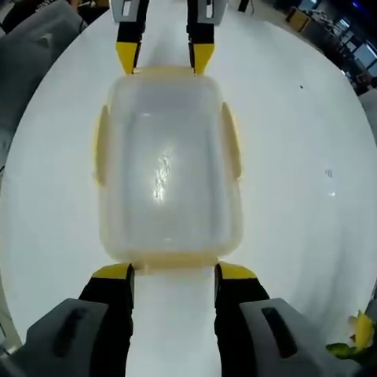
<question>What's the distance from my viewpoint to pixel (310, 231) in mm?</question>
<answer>206 mm</answer>
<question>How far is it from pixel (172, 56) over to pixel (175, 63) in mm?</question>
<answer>25 mm</answer>
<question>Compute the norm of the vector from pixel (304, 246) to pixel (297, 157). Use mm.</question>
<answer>141 mm</answer>
